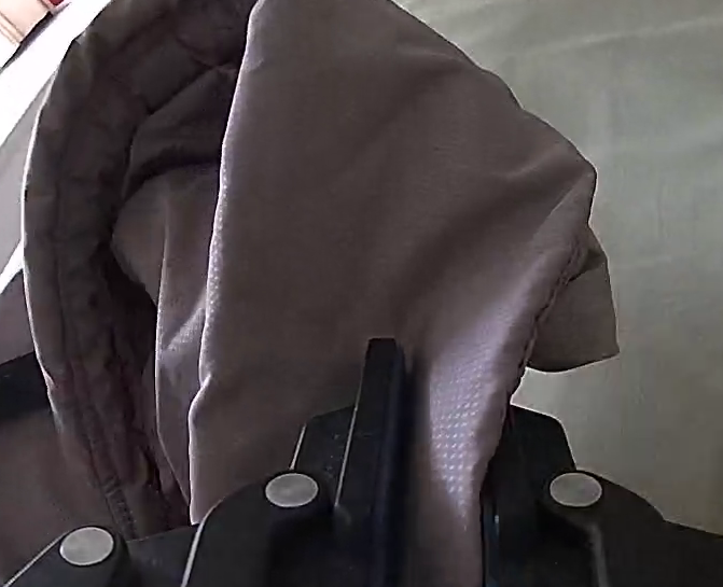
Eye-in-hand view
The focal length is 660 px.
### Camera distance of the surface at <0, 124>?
Approx. 1.316 metres

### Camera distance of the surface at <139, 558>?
Approx. 0.077 metres

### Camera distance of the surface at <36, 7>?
Approx. 1.792 metres

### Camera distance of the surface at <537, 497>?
Approx. 0.080 metres

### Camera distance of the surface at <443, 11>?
Approx. 0.425 metres

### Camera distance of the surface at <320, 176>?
Approx. 0.121 metres

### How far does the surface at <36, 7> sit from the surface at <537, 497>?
Approx. 2.214 metres

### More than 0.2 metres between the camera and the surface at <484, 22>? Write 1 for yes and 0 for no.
1

